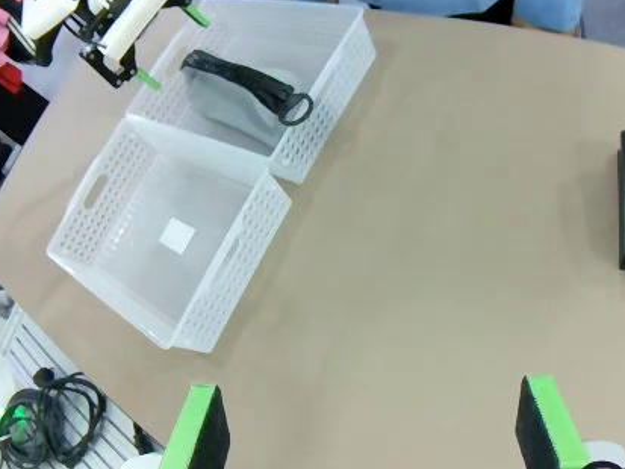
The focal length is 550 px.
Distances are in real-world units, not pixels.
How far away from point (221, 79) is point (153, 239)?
22.3cm

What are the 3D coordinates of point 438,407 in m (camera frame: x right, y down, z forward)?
(0.107, 0.151, 0.453)

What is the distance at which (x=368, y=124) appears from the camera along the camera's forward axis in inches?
23.99

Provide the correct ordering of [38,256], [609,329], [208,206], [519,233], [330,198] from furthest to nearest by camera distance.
[38,256] → [208,206] → [330,198] → [519,233] → [609,329]

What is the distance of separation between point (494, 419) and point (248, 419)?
24.4cm

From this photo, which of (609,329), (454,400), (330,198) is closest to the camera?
(609,329)

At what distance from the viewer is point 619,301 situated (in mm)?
411

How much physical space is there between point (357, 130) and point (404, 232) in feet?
0.473

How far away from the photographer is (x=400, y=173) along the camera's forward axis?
22.22 inches

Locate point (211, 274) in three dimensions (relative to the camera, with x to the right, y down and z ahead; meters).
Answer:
(-0.100, 0.039, 0.535)

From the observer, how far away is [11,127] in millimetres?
1872

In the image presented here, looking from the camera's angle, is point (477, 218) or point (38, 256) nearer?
point (477, 218)

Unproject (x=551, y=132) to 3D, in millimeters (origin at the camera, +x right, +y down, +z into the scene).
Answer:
(234, -102, 500)

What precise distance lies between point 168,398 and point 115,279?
19.5 cm

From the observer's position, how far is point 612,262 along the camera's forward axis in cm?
42.7

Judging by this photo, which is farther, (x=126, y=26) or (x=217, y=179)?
(x=217, y=179)

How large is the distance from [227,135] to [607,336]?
0.517 meters

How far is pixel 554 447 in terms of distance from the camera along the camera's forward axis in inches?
4.20

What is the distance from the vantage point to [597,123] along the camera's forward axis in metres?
0.480

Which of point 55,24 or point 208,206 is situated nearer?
point 55,24

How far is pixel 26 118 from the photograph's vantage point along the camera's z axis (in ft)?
6.188

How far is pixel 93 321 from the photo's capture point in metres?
0.700

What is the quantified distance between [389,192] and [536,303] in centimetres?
19.2
